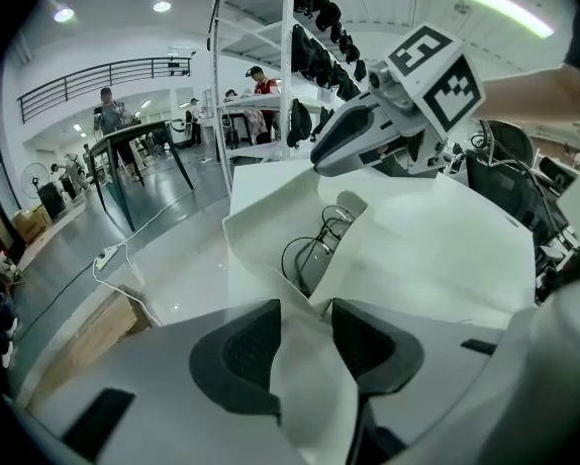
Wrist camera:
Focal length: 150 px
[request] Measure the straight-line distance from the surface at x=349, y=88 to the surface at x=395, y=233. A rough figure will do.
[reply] 1772 mm
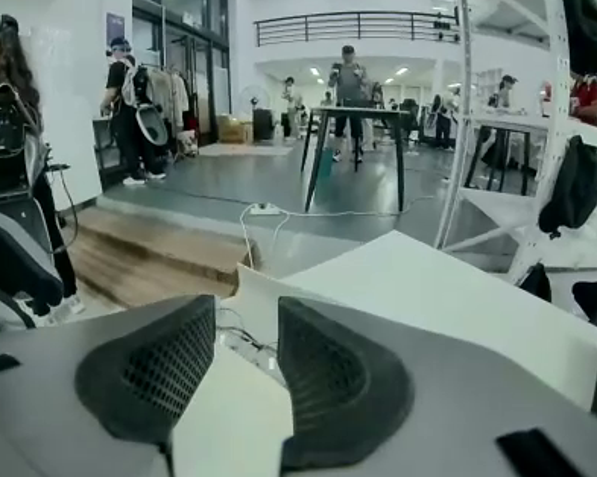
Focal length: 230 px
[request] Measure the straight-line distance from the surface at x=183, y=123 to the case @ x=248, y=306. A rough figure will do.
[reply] 3866 mm
